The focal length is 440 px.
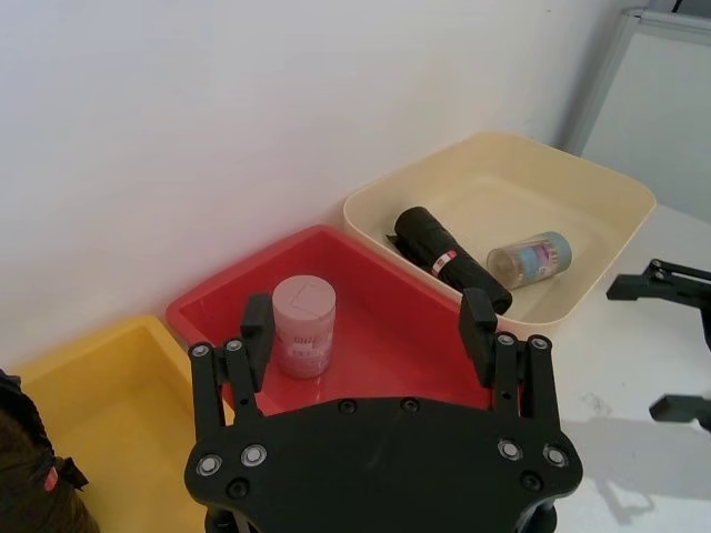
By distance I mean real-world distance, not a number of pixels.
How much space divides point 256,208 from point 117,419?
7.98 inches

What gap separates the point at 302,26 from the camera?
1.103 feet

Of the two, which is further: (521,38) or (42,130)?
(521,38)

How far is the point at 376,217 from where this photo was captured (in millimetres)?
539

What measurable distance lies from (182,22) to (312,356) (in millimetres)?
257

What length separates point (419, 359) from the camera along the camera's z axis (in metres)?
0.405

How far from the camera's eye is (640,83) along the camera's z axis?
0.795 m

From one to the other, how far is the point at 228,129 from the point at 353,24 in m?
0.148

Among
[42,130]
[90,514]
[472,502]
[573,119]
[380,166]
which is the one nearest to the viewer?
[472,502]

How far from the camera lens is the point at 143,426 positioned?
0.331 meters

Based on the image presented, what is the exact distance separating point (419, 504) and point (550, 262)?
46.4 cm

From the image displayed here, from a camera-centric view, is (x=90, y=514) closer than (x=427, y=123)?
Yes

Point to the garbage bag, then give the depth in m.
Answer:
(450, 259), 0.464 m

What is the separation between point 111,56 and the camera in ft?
0.809

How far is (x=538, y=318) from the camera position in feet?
1.548

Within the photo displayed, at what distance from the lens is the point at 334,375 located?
0.394 m

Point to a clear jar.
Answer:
(530, 259)

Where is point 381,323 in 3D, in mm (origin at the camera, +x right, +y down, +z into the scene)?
(26, 54, 426)

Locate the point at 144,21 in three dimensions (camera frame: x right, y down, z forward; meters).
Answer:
(-0.122, -0.143, 0.251)
